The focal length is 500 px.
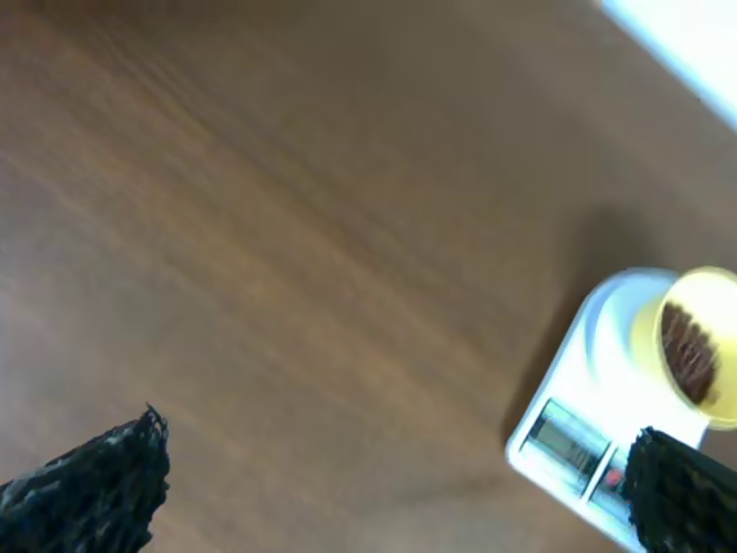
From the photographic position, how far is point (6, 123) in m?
0.368

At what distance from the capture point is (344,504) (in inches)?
14.20

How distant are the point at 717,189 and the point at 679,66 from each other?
15.1cm

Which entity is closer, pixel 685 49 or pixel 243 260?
pixel 243 260

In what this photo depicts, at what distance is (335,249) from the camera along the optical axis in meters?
0.402

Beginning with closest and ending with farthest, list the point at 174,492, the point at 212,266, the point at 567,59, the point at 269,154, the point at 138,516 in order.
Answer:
the point at 138,516, the point at 174,492, the point at 212,266, the point at 269,154, the point at 567,59

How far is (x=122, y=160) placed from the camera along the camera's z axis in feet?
1.249

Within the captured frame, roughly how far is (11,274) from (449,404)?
322mm

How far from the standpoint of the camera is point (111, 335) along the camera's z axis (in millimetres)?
352

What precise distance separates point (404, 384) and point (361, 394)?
3.5 centimetres

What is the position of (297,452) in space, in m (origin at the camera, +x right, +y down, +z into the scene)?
(-0.050, 0.126, 0.362)

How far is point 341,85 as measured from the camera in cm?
43.8

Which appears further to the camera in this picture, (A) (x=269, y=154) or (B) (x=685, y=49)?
(B) (x=685, y=49)

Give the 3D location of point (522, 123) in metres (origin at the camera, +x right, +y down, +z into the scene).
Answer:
(0.151, -0.149, 0.475)

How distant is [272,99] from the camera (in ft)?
1.376

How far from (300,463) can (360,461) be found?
4.4 cm

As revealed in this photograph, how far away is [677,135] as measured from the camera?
521mm

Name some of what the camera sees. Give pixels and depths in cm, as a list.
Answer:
- scale [575,438]: 39.1 cm
